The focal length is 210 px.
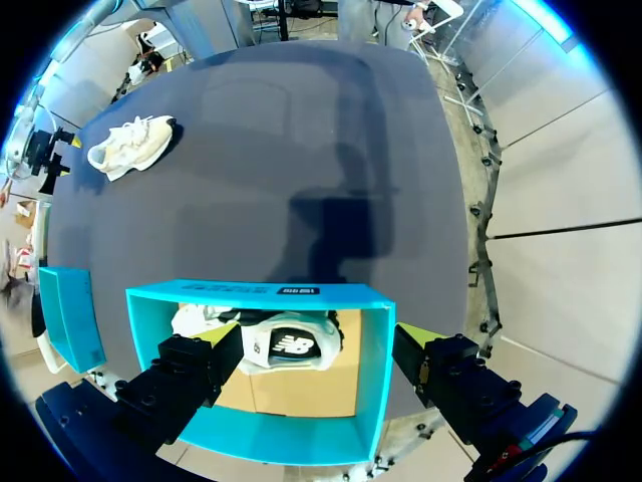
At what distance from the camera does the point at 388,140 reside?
1.226 feet

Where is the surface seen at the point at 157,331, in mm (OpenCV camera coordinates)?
(-282, 150, 269)

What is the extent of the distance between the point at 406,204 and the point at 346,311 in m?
0.224

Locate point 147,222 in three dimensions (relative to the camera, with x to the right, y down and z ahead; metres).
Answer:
(-0.381, -0.053, 0.357)

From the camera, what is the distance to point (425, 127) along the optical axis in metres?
0.378

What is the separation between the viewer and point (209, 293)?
245 millimetres

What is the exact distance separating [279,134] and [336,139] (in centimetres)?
11.2

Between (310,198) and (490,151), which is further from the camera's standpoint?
(490,151)

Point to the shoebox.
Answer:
[271,293]

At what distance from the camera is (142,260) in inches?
13.88

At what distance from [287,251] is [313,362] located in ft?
0.608

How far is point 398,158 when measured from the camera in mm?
372

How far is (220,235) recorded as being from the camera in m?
0.358

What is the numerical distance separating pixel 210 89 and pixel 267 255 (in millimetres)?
448

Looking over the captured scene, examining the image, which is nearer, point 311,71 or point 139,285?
point 139,285

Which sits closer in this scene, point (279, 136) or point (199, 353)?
point (199, 353)

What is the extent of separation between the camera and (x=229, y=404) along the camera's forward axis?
33.4cm

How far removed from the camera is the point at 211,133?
1.204 feet
